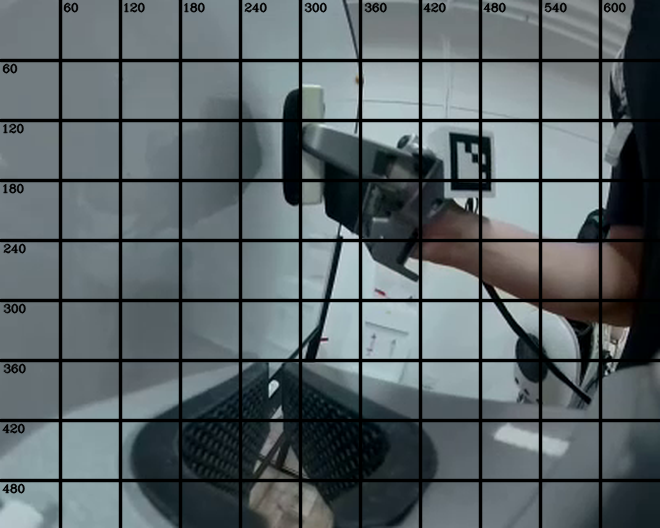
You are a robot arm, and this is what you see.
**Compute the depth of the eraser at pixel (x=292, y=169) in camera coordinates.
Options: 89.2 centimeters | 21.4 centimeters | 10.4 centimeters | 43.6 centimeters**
21.4 centimeters

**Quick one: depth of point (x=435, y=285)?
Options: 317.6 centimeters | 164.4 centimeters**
164.4 centimeters

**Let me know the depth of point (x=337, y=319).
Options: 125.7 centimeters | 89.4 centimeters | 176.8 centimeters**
176.8 centimeters

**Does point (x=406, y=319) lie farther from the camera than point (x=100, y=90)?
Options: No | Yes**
Yes

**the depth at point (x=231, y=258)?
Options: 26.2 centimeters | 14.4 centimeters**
26.2 centimeters

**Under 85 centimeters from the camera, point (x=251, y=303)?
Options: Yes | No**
Yes

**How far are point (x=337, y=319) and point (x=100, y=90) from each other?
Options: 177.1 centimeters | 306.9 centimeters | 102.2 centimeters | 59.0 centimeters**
177.1 centimeters

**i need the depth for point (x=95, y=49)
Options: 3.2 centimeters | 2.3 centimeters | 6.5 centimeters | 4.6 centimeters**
6.5 centimeters

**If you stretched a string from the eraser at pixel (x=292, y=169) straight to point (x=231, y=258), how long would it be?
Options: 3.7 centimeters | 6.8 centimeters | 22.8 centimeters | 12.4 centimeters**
12.4 centimeters

